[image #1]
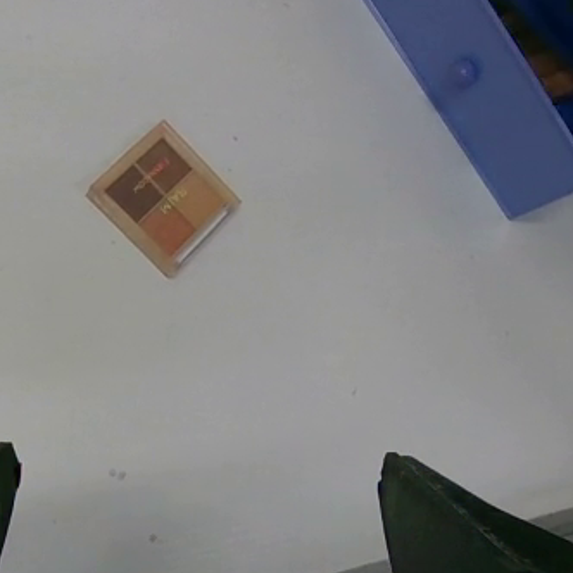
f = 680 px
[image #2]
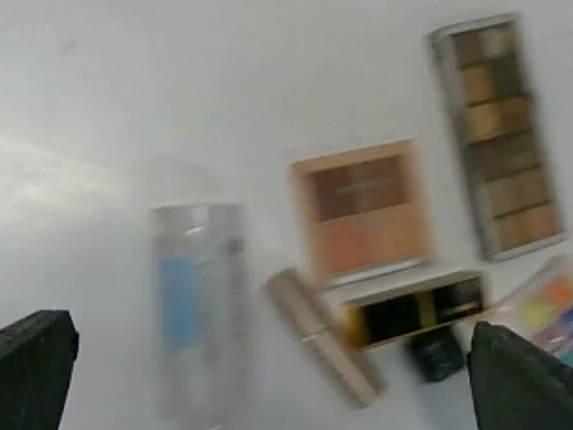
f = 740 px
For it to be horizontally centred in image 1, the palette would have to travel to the right.
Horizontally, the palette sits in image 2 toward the right.
